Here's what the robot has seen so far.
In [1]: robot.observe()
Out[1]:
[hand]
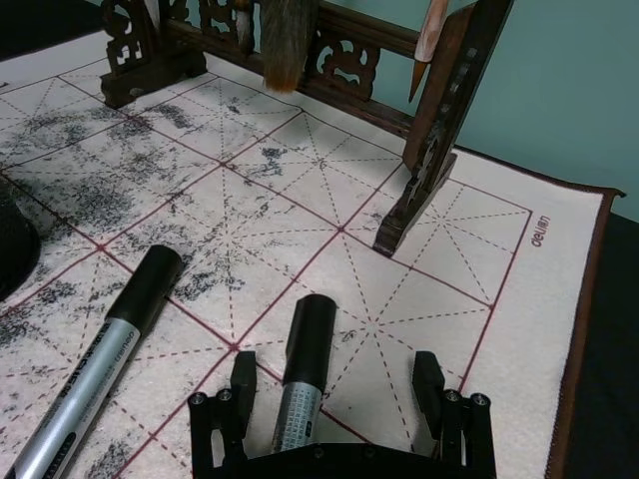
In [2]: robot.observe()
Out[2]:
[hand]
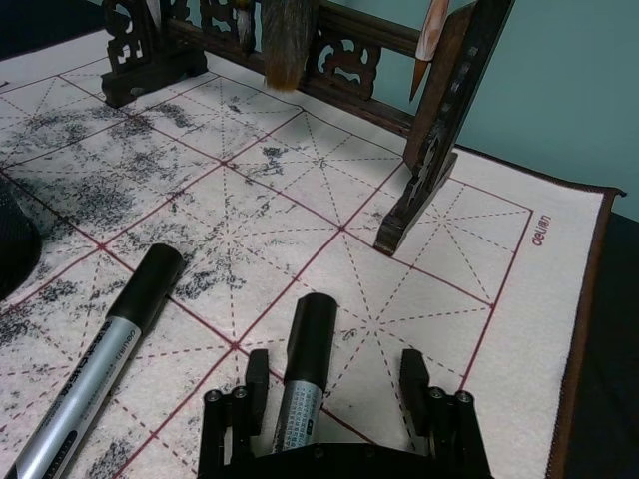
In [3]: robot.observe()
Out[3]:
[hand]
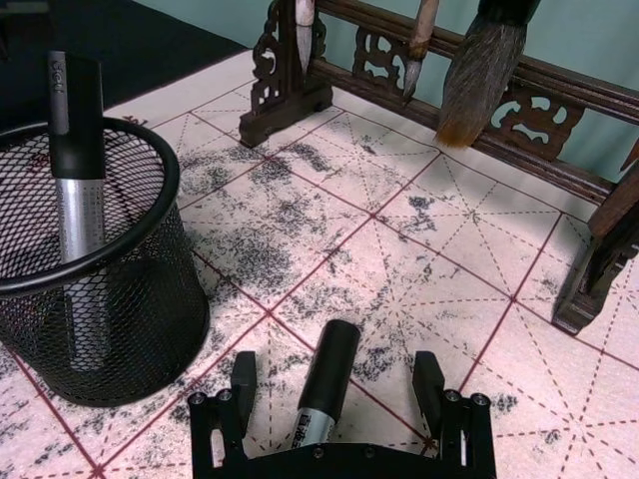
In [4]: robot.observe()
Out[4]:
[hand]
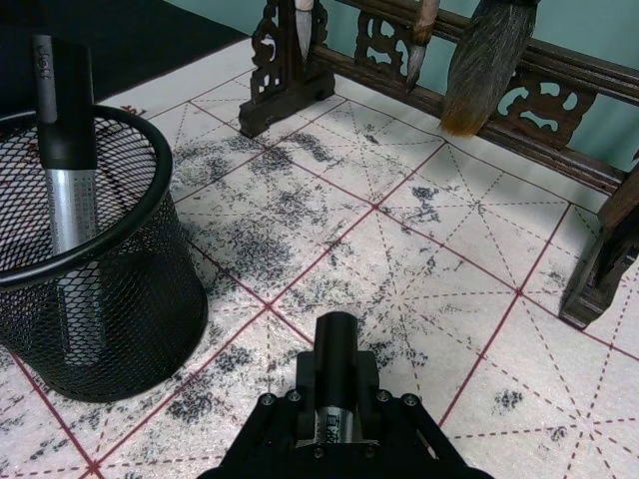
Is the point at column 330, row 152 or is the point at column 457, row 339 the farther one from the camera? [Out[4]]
The point at column 330, row 152 is farther.

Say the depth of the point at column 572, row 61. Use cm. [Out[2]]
It's about 25.9 centimetres away.

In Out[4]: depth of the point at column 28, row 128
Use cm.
Roughly 16.0 centimetres.

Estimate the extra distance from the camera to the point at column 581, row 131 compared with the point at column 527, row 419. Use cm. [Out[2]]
It's 10.6 centimetres deeper.

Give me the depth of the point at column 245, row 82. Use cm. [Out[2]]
I'd estimate 36.3 centimetres.

